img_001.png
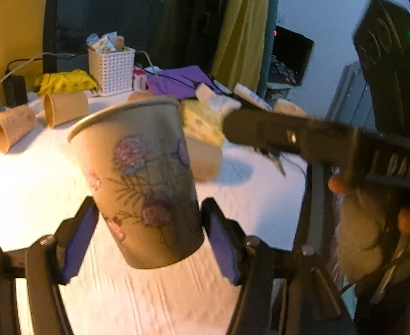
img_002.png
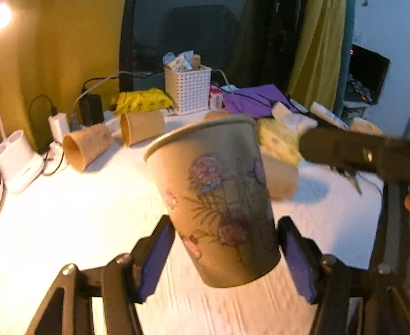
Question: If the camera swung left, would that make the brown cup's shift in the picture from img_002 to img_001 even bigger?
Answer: No.

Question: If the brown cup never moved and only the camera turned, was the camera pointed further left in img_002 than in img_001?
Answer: Yes.

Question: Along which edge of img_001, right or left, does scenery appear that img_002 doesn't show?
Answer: Right.

